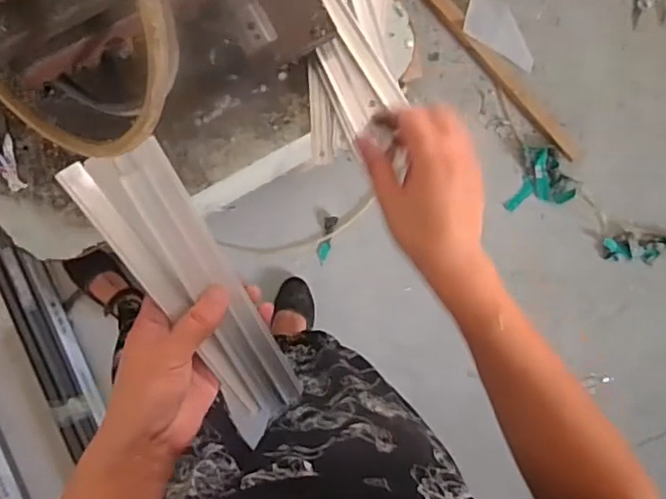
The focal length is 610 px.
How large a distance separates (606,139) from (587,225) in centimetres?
23.7

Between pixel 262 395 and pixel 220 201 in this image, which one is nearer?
pixel 262 395

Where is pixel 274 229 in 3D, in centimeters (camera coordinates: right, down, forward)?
(-13.7, -4.6, 143.1)

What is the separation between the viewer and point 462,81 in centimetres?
153.5

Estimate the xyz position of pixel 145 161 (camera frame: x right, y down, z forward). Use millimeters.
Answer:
(-127, -59, 410)

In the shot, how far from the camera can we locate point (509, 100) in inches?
59.85

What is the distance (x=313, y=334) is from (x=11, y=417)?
715mm

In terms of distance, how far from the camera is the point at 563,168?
4.981 ft

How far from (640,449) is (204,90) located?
1.55 meters

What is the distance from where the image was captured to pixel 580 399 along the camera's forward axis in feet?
1.40

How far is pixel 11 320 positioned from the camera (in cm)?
137.9

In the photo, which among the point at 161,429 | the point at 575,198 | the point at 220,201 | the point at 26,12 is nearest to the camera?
the point at 26,12

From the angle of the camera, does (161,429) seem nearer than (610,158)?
Yes

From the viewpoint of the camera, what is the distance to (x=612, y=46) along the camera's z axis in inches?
61.93

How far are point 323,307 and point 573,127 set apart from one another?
786 mm

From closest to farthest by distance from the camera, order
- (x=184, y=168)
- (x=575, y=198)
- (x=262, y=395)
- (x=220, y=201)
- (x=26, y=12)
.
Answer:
1. (x=26, y=12)
2. (x=262, y=395)
3. (x=184, y=168)
4. (x=220, y=201)
5. (x=575, y=198)

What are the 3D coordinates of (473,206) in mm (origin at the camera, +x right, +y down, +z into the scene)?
(101, -31, 438)

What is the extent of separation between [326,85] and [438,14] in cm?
104.5

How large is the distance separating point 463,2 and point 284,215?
68.6cm

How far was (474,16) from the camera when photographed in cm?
149.5

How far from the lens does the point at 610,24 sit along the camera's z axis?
1.57 meters

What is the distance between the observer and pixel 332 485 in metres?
0.50

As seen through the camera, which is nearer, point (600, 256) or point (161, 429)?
point (161, 429)
